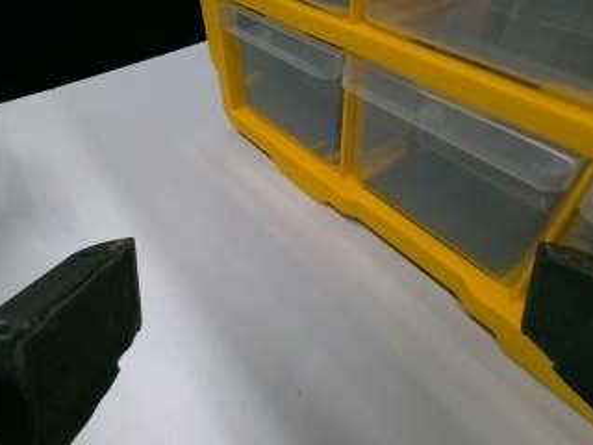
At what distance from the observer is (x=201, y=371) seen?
0.200 m

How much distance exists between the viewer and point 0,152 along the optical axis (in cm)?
34.5

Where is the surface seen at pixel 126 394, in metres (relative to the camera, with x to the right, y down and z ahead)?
(-0.082, 0.083, 0.193)

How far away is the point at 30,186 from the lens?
31.0 cm

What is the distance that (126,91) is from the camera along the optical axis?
16.28 inches

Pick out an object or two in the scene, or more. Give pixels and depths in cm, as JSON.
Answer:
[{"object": "bottom drawers", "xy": [456, 186], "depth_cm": 19.7}]

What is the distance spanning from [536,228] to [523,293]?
3.7 centimetres

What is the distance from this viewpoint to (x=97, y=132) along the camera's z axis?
1.184 ft

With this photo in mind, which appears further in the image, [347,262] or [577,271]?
[347,262]

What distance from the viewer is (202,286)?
0.778 feet

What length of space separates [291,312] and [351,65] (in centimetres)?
13.4

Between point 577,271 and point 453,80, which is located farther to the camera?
point 453,80

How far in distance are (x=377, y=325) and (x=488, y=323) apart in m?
0.054

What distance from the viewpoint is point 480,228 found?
0.196 metres

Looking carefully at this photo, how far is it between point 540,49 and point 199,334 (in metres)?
0.197

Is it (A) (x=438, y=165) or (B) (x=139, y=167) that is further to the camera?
(B) (x=139, y=167)

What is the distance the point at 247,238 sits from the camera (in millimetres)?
263

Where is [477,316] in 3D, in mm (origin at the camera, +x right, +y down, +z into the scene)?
(92, 47, 205)
